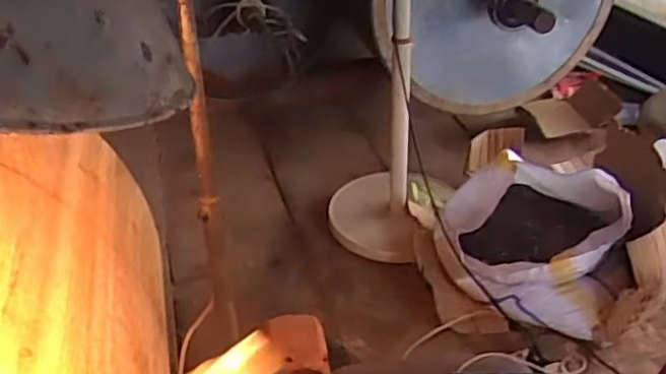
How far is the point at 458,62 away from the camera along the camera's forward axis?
1585mm

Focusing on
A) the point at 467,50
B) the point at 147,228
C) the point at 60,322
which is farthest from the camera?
the point at 467,50

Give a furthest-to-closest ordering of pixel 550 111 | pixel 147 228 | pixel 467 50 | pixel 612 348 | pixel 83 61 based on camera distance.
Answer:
pixel 550 111, pixel 467 50, pixel 612 348, pixel 147 228, pixel 83 61

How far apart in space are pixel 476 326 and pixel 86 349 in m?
0.869

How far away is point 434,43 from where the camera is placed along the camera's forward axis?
59.42 inches

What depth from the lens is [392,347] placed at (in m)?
1.224

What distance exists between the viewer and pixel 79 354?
0.466 metres

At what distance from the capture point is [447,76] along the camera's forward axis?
1.611 meters

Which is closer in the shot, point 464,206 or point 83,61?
point 83,61

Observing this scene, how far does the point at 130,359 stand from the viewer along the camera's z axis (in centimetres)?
53.3

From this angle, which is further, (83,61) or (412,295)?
(412,295)

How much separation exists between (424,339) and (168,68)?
3.447 ft

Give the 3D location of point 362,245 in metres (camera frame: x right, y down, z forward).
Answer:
(0.066, 0.128, 1.429)

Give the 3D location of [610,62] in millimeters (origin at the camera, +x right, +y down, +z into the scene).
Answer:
(811, -363, 1899)

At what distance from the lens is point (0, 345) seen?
410 millimetres

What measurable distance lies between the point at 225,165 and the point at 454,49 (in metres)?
0.620

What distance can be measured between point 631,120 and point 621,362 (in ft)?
3.024

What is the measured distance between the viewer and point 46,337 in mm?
445

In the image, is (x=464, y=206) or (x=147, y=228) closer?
(x=147, y=228)

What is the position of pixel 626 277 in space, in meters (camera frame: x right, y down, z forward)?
(0.545, 0.169, 1.207)

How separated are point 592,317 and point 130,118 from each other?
1.147 meters

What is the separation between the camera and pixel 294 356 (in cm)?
92.8

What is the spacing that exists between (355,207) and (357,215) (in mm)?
46
